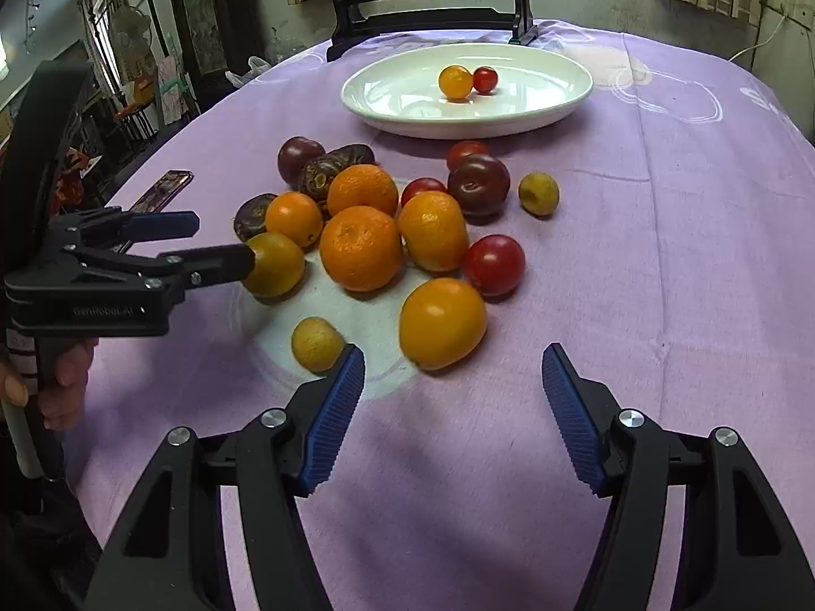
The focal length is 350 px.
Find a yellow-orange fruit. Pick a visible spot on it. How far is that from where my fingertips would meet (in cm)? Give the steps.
Where the fingertips would meet: pixel (457, 357), depth ≈ 12.9 cm
Yellow-orange fruit: pixel (443, 322), depth ≈ 13.9 cm
Forward = object depth − fingertip depth = 13.9 − 12.9 = 1.0 cm
Right of the fingertips ≈ -0.6 cm
Down from the fingertips ≈ -1.2 cm
Distance = √(forward² + right² + down²) = √(1.0² + (-0.6)² + (-1.2)²) = 1.7 cm
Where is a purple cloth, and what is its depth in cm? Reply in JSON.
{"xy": [706, 244], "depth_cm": 18.4}
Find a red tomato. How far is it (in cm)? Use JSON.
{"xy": [484, 78], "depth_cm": 31.9}
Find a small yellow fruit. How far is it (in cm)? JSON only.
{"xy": [317, 343], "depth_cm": 14.6}
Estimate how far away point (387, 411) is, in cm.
14.3
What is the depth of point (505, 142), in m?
0.28
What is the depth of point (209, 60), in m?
1.21
